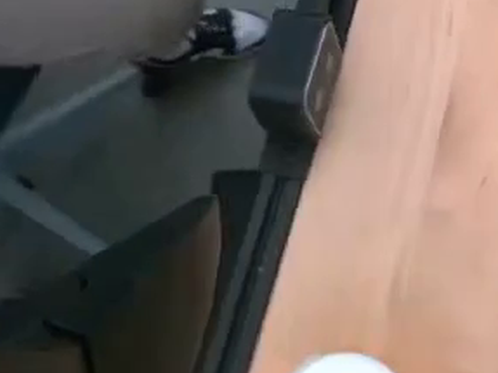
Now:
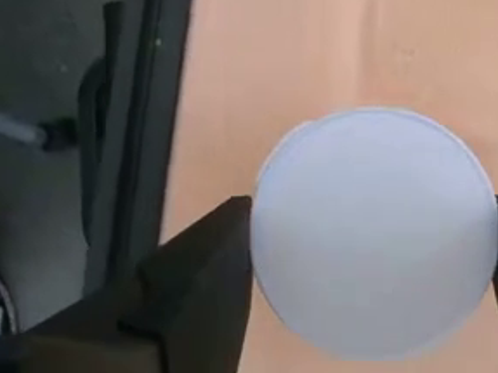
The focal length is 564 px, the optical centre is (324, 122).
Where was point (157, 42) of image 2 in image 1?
[259, 269]
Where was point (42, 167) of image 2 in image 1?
hidden
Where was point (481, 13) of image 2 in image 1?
[475, 281]
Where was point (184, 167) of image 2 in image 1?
[262, 357]
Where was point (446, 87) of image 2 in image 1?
[445, 330]
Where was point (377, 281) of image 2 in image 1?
out of view
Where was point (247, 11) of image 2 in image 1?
[319, 257]
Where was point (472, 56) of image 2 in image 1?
[466, 311]
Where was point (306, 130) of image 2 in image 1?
[333, 365]
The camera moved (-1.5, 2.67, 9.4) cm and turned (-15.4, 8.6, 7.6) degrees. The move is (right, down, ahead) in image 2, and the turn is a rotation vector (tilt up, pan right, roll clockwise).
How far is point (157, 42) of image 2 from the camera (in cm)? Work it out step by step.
Same point in image 1: (259, 269)
Lens distortion: small
Without the rotation = (259, 269) rotated by (15.4, -8.6, -7.6) degrees = (185, 129)
Parallax in y = 129 - 42 = 87 px
Pixels from centre = 129 - 122 = 7 px
Depth = (focal length * move down - pixels from centre * move ahead) / parallax = (564 * 2.67 - 7 * 9.4) / 87 = (1505.88 - 65.8) / 87 = 1440.08 / 87 = 16.6 cm
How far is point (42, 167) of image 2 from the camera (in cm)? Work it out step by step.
Same point in image 1: hidden, so can't triangulate
Depth: about 89.2 cm
